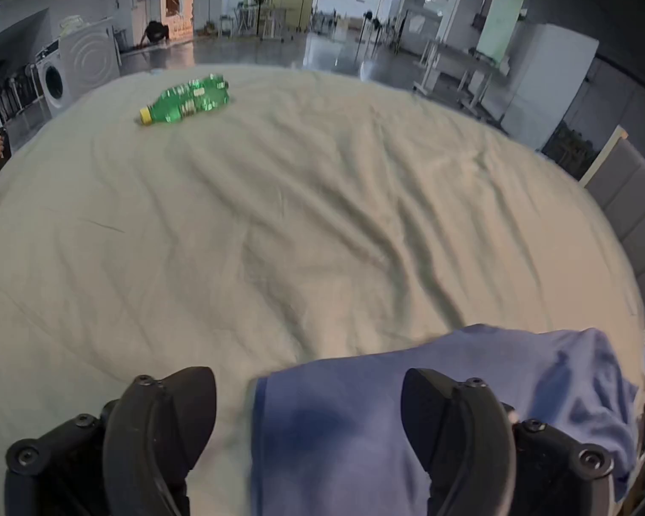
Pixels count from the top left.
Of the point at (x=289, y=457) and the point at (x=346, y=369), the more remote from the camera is the point at (x=346, y=369).
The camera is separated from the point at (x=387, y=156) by 30 centimetres.
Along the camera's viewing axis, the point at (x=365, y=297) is 18 centimetres out.
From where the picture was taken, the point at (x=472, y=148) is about 41 centimetres away.
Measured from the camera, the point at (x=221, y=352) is 14 centimetres away.
